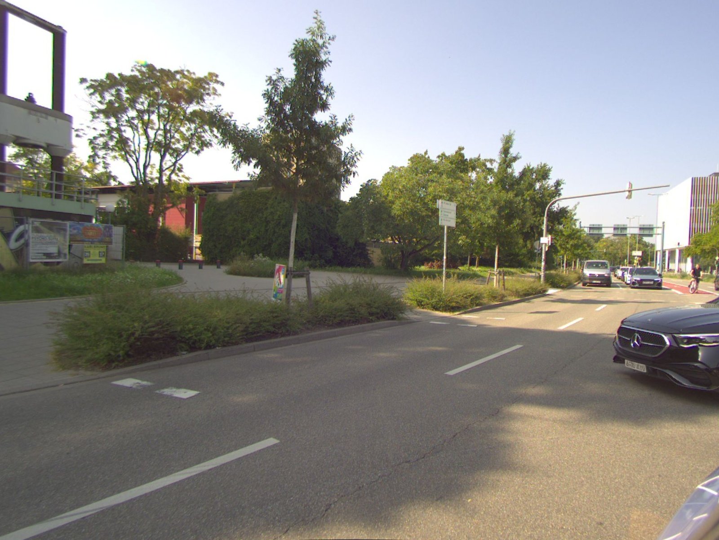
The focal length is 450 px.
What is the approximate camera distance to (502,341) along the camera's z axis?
28.0 feet

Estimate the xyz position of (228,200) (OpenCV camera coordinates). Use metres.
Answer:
(-10.35, -5.24, 35.04)

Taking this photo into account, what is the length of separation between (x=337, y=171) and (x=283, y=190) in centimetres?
112

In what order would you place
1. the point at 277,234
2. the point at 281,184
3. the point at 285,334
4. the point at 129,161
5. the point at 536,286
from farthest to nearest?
the point at 129,161, the point at 277,234, the point at 536,286, the point at 281,184, the point at 285,334

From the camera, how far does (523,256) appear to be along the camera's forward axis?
72.3 m

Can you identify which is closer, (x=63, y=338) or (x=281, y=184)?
(x=63, y=338)

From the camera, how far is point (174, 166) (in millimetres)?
41160

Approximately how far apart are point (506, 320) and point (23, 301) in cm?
1179

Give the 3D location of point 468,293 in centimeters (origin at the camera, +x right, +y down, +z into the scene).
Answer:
(364, 74, 1503)

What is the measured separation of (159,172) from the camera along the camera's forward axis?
3835 cm

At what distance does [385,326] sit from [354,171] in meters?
3.38

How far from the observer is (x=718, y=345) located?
476 centimetres

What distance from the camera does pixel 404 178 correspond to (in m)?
28.7

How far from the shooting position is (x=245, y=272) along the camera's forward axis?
22.7 meters

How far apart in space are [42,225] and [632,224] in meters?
72.0

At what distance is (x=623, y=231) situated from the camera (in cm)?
6625

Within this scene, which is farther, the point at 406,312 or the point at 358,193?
the point at 358,193

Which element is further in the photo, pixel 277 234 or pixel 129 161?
pixel 129 161

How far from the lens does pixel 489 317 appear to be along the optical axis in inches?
480

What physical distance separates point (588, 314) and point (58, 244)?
1633cm

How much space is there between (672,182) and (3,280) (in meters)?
28.4

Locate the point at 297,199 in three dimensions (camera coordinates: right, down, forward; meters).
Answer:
(-1.28, -1.42, 9.25)

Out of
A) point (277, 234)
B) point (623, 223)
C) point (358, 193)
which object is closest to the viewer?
point (358, 193)
